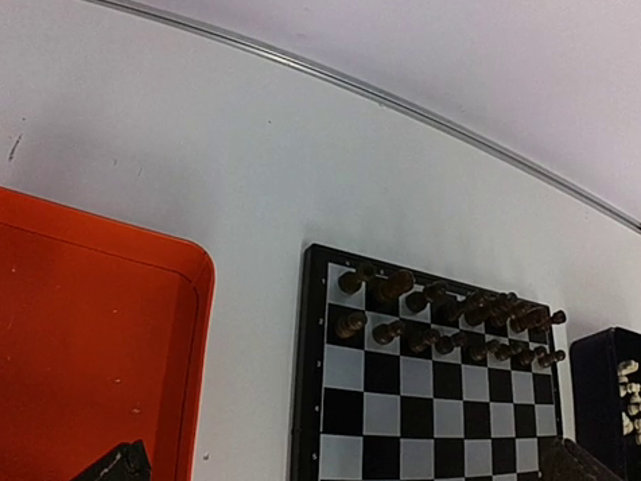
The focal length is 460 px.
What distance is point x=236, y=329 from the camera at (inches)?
It's 12.3 inches away.
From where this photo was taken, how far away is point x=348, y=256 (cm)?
Close to 36.2 centimeters.
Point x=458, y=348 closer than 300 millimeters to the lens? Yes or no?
No
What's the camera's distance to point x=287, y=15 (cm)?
I'd say 44.3 centimeters.
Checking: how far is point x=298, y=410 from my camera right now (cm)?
Around 29.6 centimeters.
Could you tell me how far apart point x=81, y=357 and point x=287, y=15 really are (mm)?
379 millimeters
